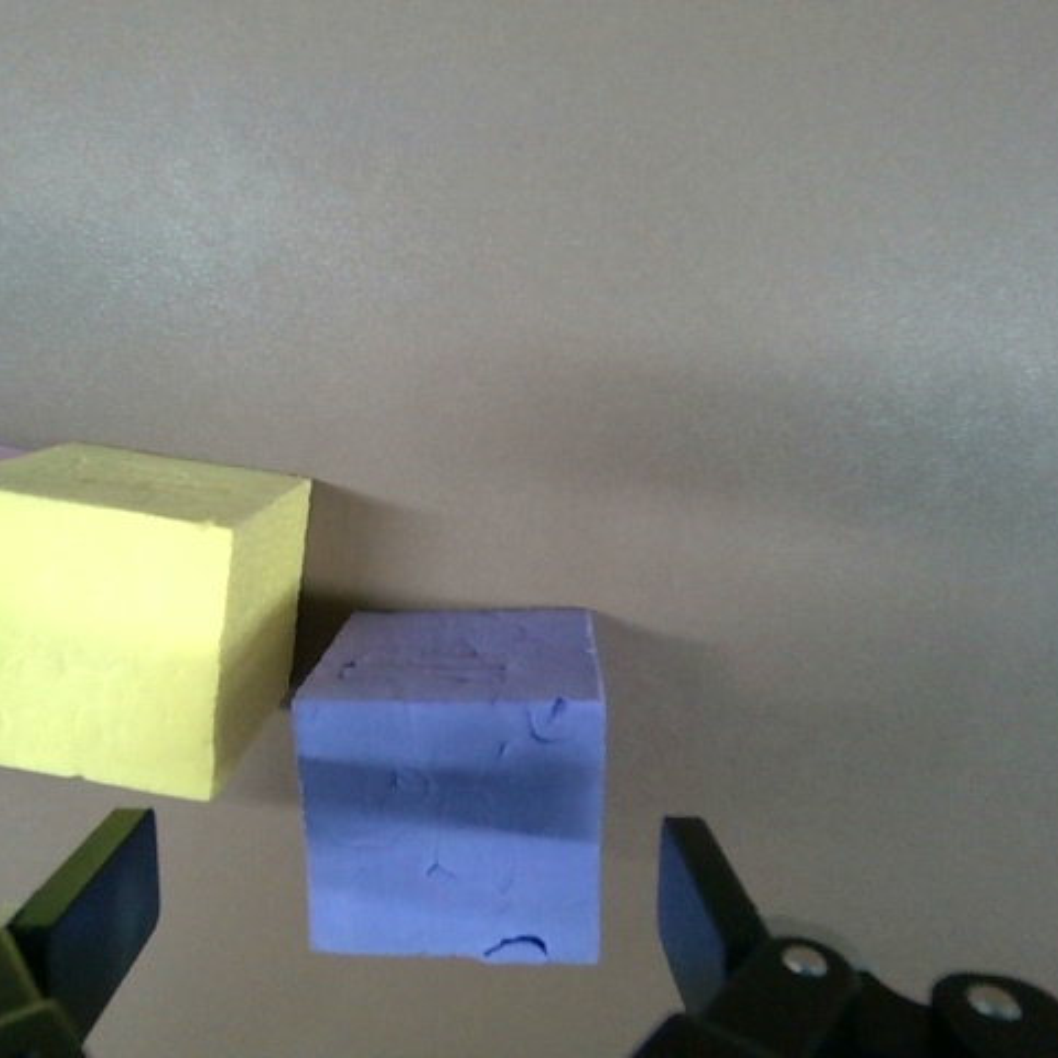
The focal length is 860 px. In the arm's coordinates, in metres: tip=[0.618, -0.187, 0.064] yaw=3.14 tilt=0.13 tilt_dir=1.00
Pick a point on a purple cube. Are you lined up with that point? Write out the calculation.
Purple cube: at (452, 781)
Spot straight below the gripper: (416, 830)
Error right in the image: about 0.008 m
Error up in the image: about 0.012 m
Image right, in the arm's axes = (cos(yaw), sin(yaw)) = (cos(3.14), sin(3.14)) = (-1.000, 0.002)
Image up, in the arm's axes = (-sin(yaw), cos(yaw)) = (-0.002, -1.000)
Move = error right * image right + error up * image up = 0.008 * (-1.000, 0.002) + 0.012 * (-0.002, -1.000) = (-0.008, -0.012) m
New position = tip + move = (0.618, -0.187) + (-0.008, -0.012) = (0.610, -0.199) m
Length of the move = sqrt((-0.008)^2 + (-0.012)^2) = 0.014 m
Lined up (within 0.02 m)? 0.014 < 0.02, so yes
